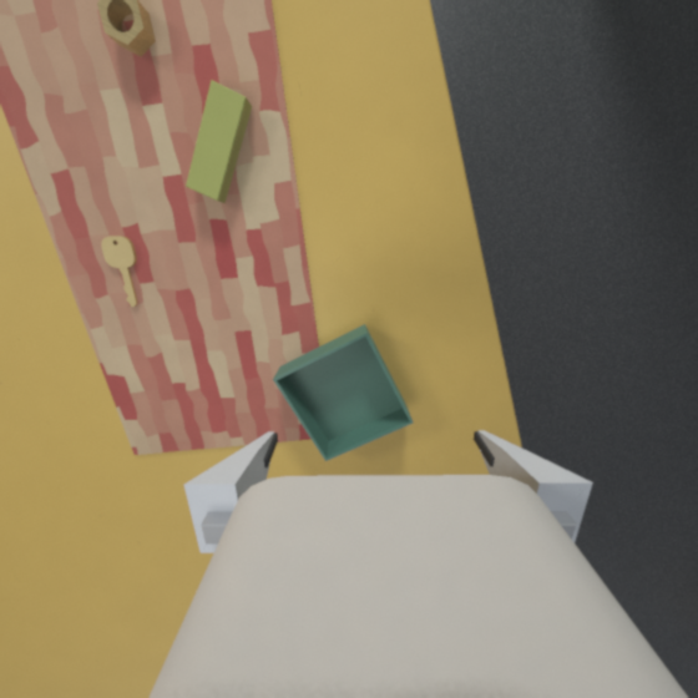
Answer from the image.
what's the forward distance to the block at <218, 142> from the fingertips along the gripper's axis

It's 11.9 centimetres.

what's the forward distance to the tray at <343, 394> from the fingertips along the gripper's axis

It's 12.9 centimetres.

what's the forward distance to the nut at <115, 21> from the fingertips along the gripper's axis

It's 12.7 centimetres.

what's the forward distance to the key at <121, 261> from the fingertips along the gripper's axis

It's 12.8 centimetres.

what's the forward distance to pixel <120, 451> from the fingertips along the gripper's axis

It's 13.0 centimetres.

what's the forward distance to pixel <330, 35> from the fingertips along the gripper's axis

It's 13.8 centimetres.

